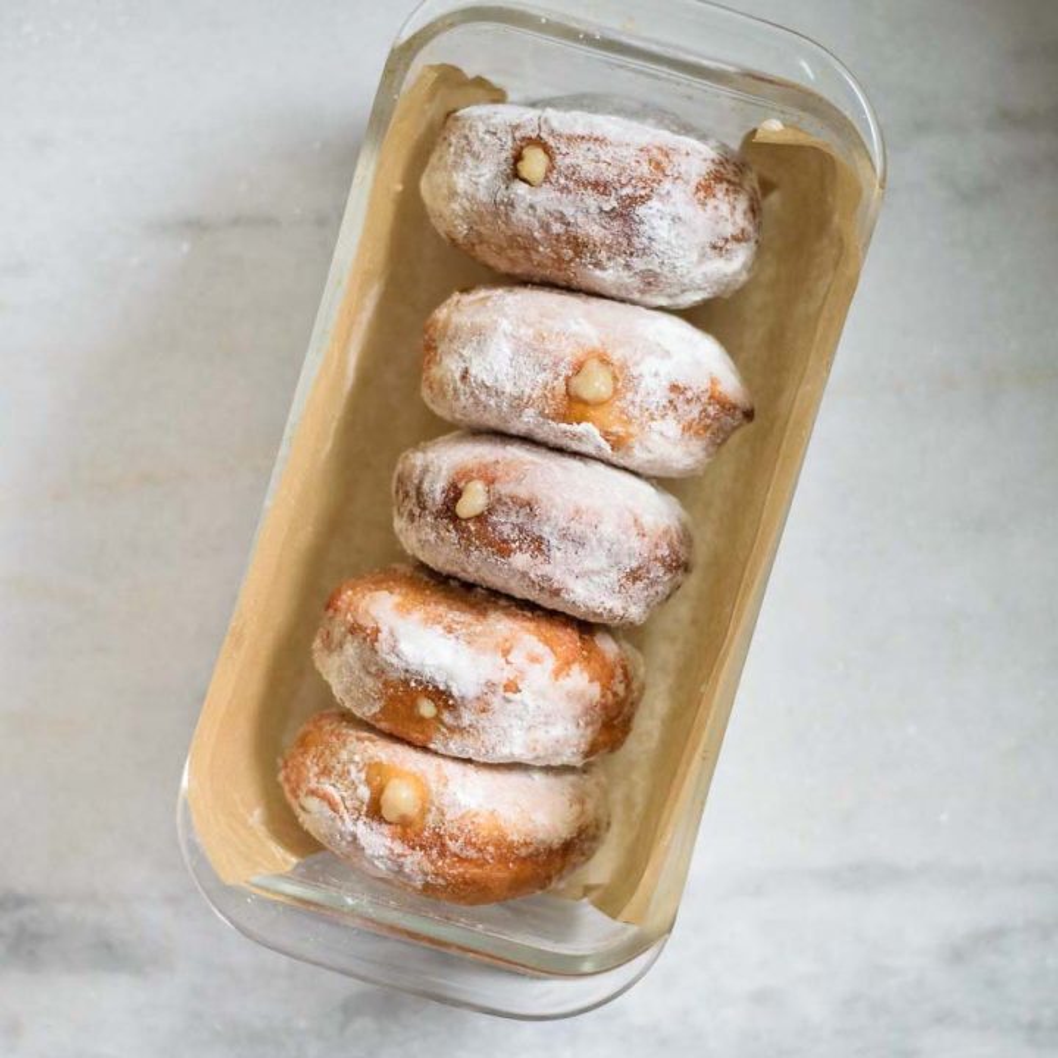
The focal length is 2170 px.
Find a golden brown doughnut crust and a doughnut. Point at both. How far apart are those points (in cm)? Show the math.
Golden brown doughnut crust: at (548, 357), depth ≈ 55.3 cm
Doughnut: at (594, 203), depth ≈ 55.8 cm
Difference across the image ≈ 4.2 cm
Depth difference = 55.8 - 55.3 = 0.5 cm
Total distance = sqrt(difference across the image^2 + depth difference^2) = sqrt(4.2^2 + 0.5^2) = 4.2 cm
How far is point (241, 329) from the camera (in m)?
0.63
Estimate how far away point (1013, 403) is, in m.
0.62
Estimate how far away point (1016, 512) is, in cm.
62.3
